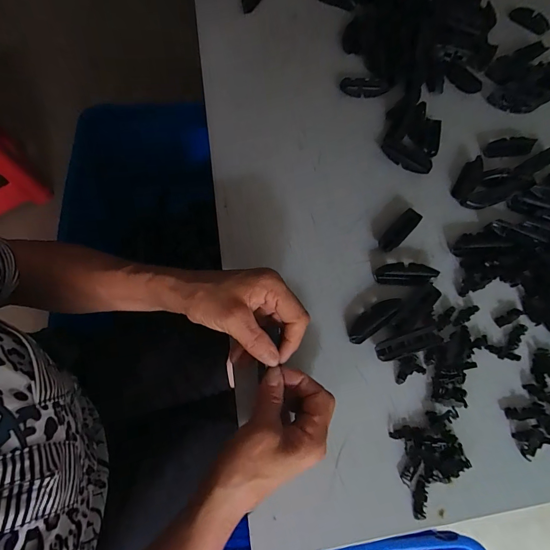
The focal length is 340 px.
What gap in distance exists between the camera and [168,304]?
29.8 cm

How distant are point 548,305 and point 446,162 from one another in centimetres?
21.8

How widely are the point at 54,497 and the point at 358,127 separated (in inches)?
20.43

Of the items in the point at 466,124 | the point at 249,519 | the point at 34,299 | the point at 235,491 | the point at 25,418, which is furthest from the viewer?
the point at 466,124

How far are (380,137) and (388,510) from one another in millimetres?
449

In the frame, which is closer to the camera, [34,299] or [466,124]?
[34,299]

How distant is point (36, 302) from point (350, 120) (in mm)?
463

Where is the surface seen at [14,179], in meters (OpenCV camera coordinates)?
(-0.751, -0.275, 0.977)

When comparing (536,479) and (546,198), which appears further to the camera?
(546,198)

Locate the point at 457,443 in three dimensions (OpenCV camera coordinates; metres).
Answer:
(0.178, 0.164, 0.330)

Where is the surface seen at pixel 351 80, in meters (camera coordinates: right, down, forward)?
(0.115, -0.295, 0.514)

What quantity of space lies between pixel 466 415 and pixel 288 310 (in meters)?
0.222

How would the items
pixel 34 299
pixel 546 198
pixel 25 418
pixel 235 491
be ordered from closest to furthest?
pixel 25 418
pixel 235 491
pixel 34 299
pixel 546 198

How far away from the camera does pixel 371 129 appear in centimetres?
49.1

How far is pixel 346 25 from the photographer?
0.562m

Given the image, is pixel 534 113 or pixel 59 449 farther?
pixel 534 113

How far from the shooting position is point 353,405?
1.137 feet

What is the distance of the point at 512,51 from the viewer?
0.555 metres

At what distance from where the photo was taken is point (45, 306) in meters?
0.360

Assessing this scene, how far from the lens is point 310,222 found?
0.431m

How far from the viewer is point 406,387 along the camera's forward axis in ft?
1.163

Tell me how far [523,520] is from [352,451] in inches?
31.52

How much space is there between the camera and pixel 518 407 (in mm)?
349
